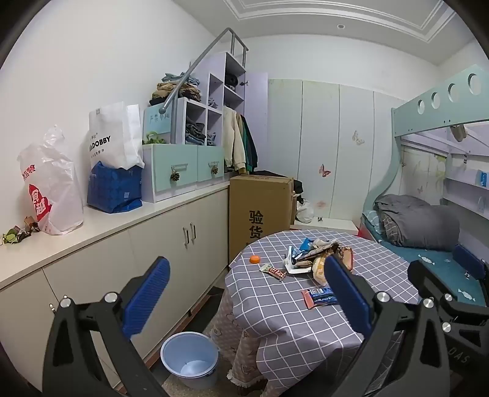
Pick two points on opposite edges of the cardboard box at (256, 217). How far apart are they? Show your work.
Real span ≈ 46.7 cm
Opposite edges: (229, 217), (290, 218)
Apparent span = sqrt((290 - 229)^2 + (218 - 217)^2) = 61 px
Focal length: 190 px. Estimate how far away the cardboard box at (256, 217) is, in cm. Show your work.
Depth = focal length * real span / apparent span = 190 * 46.7 / 61 = 145.5 cm
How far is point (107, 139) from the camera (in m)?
0.634
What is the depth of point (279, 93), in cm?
176.2
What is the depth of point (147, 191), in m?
0.864
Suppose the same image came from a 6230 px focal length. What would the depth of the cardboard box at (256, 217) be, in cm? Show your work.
Depth = focal length * real span / apparent span = 6230 * 46.7 / 61 = 4769.5 cm
